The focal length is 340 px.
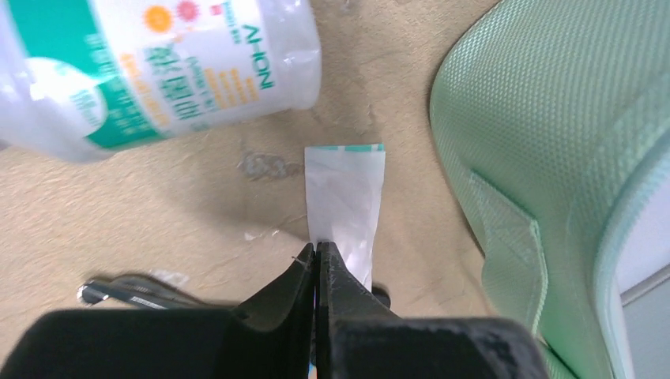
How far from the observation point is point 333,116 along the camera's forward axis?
0.426 feet

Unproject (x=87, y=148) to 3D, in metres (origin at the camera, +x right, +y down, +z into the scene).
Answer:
(-0.057, -0.010, 0.076)

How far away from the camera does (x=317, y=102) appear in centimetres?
12.6

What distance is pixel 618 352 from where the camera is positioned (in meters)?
0.102

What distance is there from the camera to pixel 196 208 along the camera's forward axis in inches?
5.28

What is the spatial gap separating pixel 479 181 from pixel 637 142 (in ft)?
0.168

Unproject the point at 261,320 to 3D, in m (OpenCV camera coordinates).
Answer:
(-0.016, 0.027, 0.070)

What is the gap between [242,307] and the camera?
0.082m

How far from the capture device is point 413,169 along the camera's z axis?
0.152 metres

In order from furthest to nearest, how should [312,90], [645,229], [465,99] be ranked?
1. [645,229]
2. [465,99]
3. [312,90]

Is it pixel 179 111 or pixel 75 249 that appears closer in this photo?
pixel 179 111

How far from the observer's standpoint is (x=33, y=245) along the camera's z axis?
4.89 inches

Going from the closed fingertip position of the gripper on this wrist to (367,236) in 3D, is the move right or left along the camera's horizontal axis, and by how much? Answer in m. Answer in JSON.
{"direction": "right", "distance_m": 0.021}

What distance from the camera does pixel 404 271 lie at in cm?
18.3

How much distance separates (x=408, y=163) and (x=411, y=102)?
0.028 meters

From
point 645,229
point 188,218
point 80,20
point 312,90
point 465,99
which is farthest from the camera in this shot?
point 645,229

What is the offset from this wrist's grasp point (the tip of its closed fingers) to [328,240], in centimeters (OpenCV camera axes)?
(0.2, -0.3, 0.9)

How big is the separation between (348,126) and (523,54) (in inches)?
2.50

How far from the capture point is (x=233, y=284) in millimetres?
158

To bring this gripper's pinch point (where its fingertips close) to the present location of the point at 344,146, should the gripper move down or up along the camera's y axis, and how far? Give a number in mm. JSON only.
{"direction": "up", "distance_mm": 44}

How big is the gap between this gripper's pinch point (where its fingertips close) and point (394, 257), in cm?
4.7

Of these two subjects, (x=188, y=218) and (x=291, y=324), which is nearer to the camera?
(x=291, y=324)

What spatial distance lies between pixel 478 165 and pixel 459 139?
1.2cm

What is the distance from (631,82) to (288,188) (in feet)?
0.361

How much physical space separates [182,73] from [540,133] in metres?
0.085

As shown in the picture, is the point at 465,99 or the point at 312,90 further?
the point at 465,99

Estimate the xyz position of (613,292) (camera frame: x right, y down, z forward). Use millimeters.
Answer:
(66, 24, 81)
